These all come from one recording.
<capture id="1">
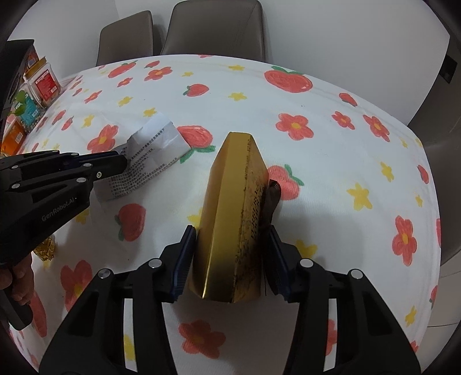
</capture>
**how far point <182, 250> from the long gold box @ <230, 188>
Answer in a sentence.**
The 3D distance between point <182, 250> and the long gold box @ <230, 188> comes to 4.2 centimeters.

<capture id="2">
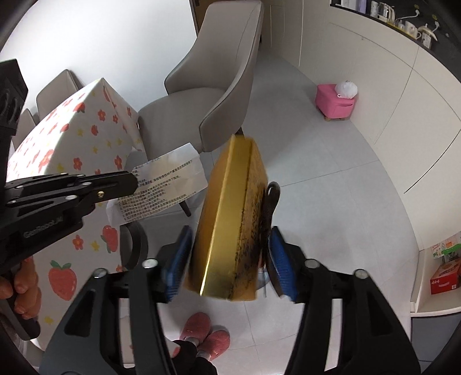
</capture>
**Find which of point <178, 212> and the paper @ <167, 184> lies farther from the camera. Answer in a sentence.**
Depth comparison of point <178, 212> and the paper @ <167, 184>: the farther is point <178, 212>.

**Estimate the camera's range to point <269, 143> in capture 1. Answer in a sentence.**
Looking through the camera, point <269, 143> in capture 1 is about 16.7 centimeters away.

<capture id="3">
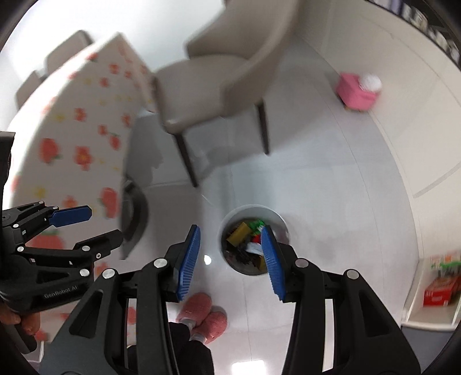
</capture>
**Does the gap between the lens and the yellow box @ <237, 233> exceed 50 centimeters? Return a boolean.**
true

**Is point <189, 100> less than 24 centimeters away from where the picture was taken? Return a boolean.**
false

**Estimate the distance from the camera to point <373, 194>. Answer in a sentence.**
The distance between the lens and point <373, 194> is 79.6 centimeters.

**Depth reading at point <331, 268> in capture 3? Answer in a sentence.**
Seen from the camera, point <331, 268> in capture 3 lies at a depth of 67.8 centimeters.

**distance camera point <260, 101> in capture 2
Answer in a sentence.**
The camera sees point <260, 101> in capture 2 at a depth of 140.9 centimeters.

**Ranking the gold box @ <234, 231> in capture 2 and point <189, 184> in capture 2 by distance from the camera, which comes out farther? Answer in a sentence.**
Between the gold box @ <234, 231> in capture 2 and point <189, 184> in capture 2, the more distant from the lens is point <189, 184> in capture 2.

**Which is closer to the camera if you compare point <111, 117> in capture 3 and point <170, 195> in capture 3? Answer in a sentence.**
Depth-wise, of point <111, 117> in capture 3 and point <170, 195> in capture 3, the nearer is point <111, 117> in capture 3.

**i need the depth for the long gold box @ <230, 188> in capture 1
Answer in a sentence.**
The camera's distance to the long gold box @ <230, 188> in capture 1 comes out to 9.3 centimeters.

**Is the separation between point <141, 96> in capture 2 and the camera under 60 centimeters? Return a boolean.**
false

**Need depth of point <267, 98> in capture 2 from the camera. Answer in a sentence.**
From where the picture was taken, point <267, 98> in capture 2 is about 142.0 centimeters away.

